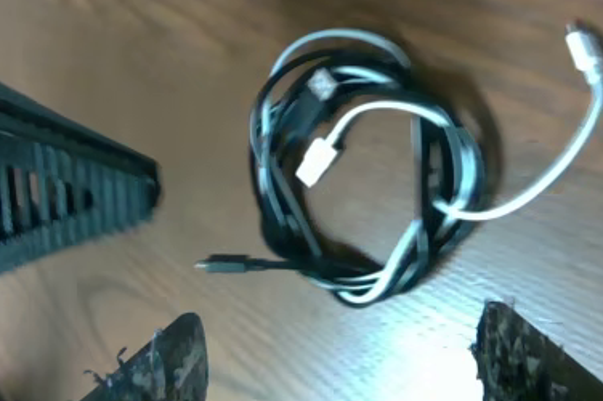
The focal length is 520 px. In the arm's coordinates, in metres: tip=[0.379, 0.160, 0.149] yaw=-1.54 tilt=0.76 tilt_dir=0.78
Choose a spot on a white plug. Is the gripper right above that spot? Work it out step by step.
White plug: pixel (321, 153)
Where the gripper would land: (529, 284)
Offset right in the picture ~ -0.102 m
Offset up in the picture ~ 0.064 m
Picture right, in the arm's axes = (cos(yaw), sin(yaw)) = (cos(-1.54), sin(-1.54)) = (0.031, -1.000)
Picture up, in the arm's axes = (-sin(yaw), cos(yaw)) = (1.000, 0.031)
Move = offset right * picture right + offset up * picture up = -0.102 * (0.031, -1.000) + 0.064 * (1.000, 0.031) = (0.061, 0.104) m
Target = tip + move = (0.379, 0.160) + (0.061, 0.104) = (0.440, 0.264) m
Length of the move = sqrt(0.061**2 + 0.104**2) = 0.121 m
Lined up (within 0.02 m)? 0.121 >= 0.02, so no
